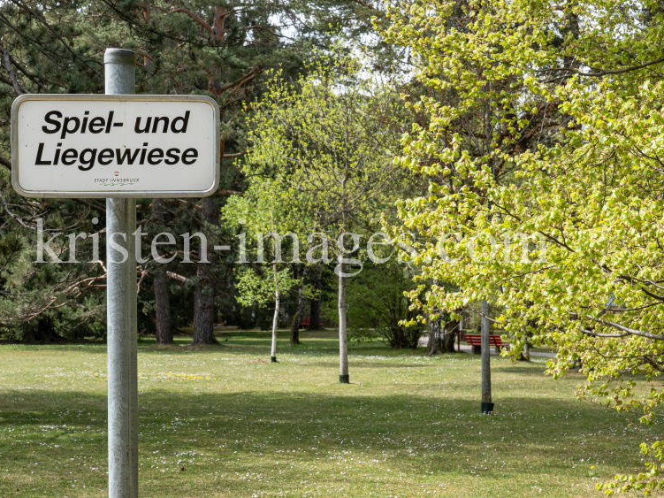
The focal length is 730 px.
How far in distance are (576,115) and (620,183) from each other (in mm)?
702

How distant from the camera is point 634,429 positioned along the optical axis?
1151 cm

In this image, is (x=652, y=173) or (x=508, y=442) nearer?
(x=652, y=173)

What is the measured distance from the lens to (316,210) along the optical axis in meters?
19.5

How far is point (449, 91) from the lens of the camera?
14649mm

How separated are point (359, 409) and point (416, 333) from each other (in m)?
17.3

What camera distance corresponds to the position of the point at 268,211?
22238 millimetres

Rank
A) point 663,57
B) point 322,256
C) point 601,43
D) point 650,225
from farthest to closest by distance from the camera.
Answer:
point 322,256
point 601,43
point 663,57
point 650,225

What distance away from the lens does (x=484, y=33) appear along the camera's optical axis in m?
7.50

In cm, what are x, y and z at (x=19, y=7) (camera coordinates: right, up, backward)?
(-495, 383, -1138)

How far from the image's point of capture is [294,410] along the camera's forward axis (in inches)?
510

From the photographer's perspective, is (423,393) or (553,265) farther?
(423,393)

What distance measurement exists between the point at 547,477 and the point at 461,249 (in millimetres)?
4021

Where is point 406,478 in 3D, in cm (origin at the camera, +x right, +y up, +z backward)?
(77, -238, -769)

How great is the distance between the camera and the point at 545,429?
443 inches

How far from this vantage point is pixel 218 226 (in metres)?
26.1

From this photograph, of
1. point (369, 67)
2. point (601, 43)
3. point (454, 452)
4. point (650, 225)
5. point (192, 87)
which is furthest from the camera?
point (369, 67)

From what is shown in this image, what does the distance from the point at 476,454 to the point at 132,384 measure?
26.2ft

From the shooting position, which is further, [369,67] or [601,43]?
[369,67]

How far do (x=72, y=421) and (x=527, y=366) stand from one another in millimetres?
15992

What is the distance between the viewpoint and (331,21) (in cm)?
2429

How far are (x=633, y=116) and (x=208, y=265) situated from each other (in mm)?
22097

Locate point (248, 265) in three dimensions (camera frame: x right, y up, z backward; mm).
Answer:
(-2892, -584, -25391)
